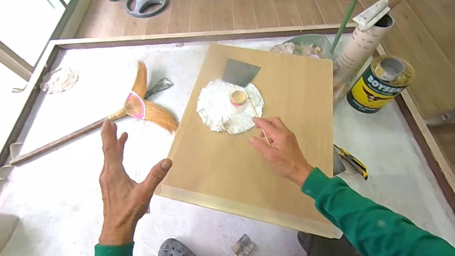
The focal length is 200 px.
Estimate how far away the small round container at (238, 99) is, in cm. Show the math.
Endpoints: (230, 98), (246, 98)
Actual span ≈ 4.5 cm
Span in pixels = 246 - 230 = 16 px
Depth = focal length · actual span / span in pixels = 200 · 4.5 / 16 = 56.2 cm
